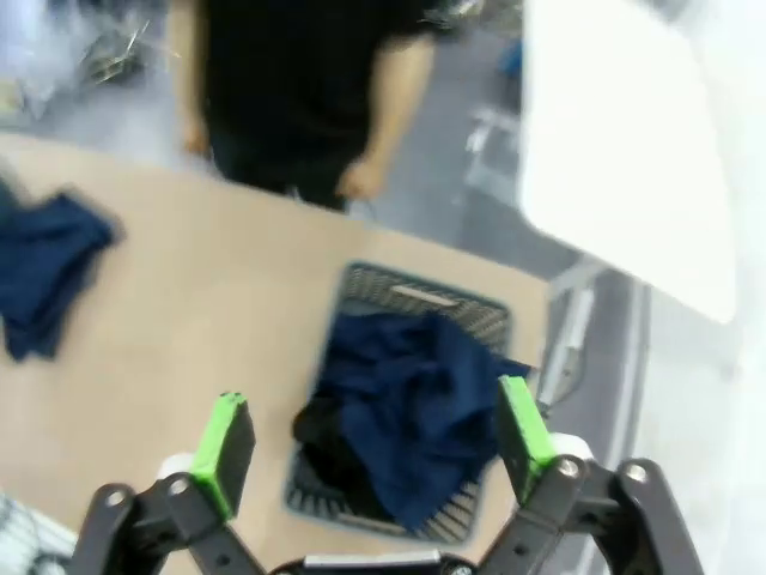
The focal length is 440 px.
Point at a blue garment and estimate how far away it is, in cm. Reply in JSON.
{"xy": [413, 382], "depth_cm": 39.3}
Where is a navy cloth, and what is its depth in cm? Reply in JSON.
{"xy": [52, 240], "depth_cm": 52.5}
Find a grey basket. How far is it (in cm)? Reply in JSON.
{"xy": [371, 288], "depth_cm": 57.0}
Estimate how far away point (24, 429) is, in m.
0.471
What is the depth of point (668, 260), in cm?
77.4
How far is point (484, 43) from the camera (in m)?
2.085
